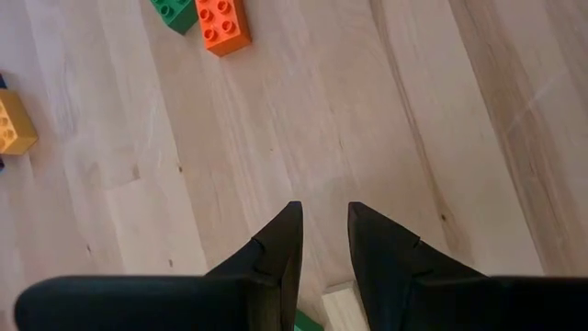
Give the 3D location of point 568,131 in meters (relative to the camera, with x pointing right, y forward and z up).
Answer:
(0.162, 0.175, 0.022)

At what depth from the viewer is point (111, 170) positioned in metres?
0.28

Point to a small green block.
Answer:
(308, 323)

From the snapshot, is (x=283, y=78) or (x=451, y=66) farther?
(x=283, y=78)

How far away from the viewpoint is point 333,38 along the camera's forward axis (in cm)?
21.8

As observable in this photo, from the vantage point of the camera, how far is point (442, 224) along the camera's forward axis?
0.20m

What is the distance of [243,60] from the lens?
9.45 inches

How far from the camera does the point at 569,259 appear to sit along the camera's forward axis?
0.17 meters

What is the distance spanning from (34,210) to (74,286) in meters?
0.38

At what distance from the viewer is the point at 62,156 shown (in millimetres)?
304

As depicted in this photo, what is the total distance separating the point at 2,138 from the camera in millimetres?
302

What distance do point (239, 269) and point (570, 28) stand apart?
0.760ft

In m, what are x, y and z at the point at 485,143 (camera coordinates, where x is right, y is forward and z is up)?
(0.121, 0.188, 0.016)

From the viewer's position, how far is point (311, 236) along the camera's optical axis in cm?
22.4

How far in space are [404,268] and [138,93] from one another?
0.28 metres

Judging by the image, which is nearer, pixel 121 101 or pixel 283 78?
pixel 283 78

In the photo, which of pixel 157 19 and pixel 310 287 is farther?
pixel 157 19

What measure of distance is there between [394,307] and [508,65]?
188 mm
